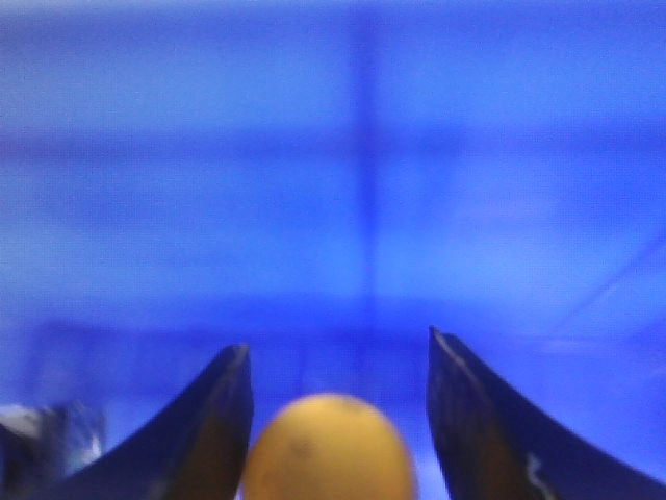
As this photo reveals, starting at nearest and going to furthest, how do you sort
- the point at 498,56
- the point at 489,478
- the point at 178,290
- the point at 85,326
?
1. the point at 498,56
2. the point at 489,478
3. the point at 178,290
4. the point at 85,326

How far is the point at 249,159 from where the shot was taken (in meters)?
0.09

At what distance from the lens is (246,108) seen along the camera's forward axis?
0.08 m

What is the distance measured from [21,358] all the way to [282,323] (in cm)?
10.3

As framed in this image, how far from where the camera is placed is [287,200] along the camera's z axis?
10.2 cm

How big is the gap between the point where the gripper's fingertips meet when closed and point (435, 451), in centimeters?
3.2

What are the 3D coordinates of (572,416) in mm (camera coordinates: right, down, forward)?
(88, 66, 192)

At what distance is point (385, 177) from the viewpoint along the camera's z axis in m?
0.10

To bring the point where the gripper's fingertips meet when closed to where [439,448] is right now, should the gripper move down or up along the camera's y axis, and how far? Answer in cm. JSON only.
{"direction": "down", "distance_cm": 1.8}

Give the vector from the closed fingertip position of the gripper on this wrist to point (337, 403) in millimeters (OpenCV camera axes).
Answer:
(-1, 7, 4)

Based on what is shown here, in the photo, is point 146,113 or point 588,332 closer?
point 146,113

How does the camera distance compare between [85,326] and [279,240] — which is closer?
[279,240]

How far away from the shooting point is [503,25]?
2.74 inches

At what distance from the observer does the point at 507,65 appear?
74mm

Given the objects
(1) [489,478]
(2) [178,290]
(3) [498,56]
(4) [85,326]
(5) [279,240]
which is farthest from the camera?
(4) [85,326]

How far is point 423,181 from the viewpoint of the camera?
96 millimetres

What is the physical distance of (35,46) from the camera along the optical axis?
7.6cm

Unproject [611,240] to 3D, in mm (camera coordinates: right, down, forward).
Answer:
(58, 0, 109)

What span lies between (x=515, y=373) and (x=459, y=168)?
0.10 metres

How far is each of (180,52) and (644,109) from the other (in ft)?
0.23

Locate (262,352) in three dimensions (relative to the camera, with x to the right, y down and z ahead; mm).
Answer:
(-25, 37, 168)

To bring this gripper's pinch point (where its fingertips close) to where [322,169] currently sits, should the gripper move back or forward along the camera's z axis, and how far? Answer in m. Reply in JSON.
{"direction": "back", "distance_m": 0.024}

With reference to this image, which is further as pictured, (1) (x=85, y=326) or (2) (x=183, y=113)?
(1) (x=85, y=326)

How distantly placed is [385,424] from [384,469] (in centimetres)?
1.2

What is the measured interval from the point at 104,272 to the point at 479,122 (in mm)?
98

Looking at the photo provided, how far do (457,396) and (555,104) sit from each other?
0.06 m

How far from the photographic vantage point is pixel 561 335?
15.0cm
